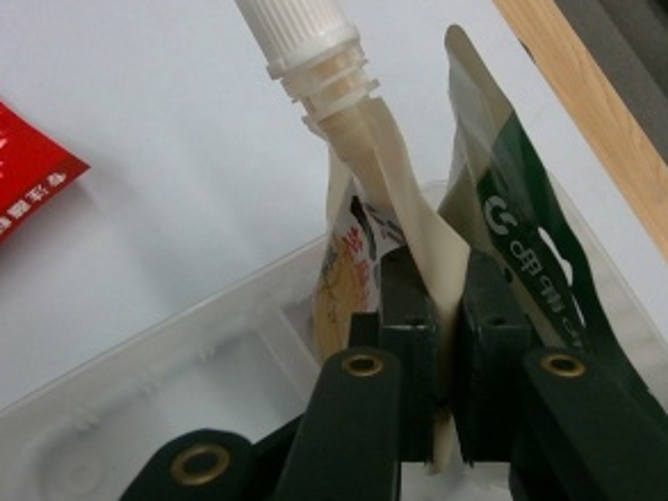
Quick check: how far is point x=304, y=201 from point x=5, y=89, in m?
~0.142 m
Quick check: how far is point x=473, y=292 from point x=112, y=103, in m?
~0.227 m
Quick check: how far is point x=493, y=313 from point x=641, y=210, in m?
~0.349 m
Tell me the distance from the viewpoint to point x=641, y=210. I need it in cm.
~35.4 cm
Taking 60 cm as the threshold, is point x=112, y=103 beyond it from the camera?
nope
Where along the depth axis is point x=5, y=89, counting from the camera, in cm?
~24.2 cm
